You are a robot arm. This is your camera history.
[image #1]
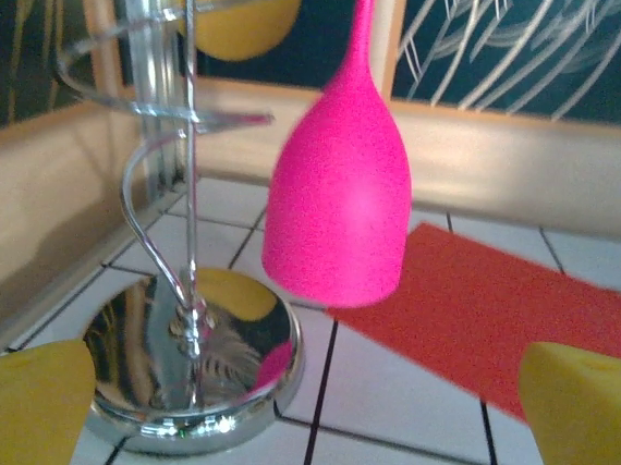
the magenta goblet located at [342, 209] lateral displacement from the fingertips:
right 19 mm
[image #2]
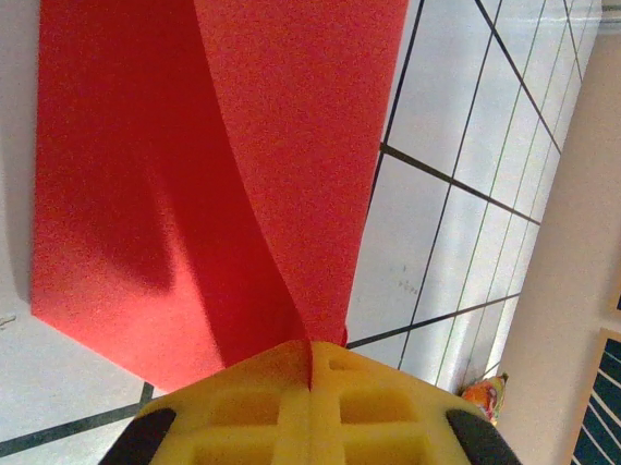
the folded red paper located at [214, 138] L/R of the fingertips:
left
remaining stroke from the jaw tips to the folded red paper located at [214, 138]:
44 mm
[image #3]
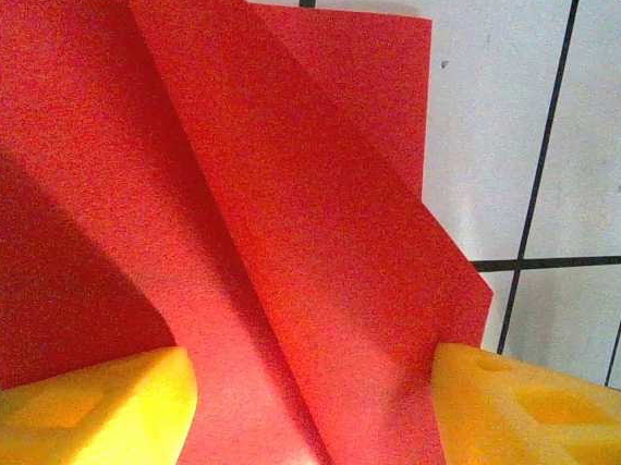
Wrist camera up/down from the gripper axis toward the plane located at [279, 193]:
up
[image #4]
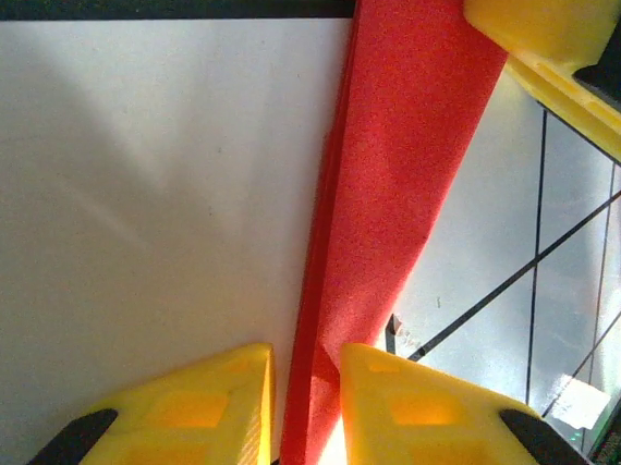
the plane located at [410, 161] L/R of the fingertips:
right
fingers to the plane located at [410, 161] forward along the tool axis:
29 mm
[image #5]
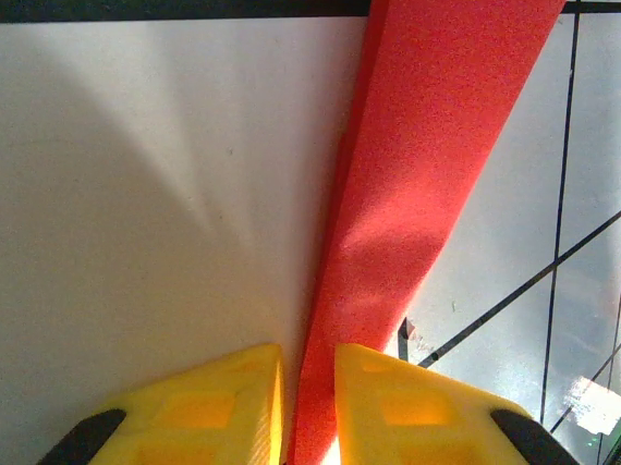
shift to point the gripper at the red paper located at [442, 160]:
right 34 mm and up 35 mm
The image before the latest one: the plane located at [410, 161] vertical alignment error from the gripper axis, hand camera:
up 36 mm
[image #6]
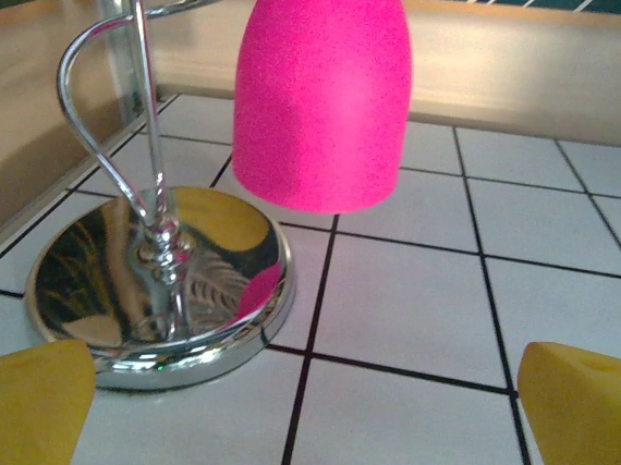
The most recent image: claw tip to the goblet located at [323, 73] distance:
106 mm
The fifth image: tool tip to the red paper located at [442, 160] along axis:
31 mm
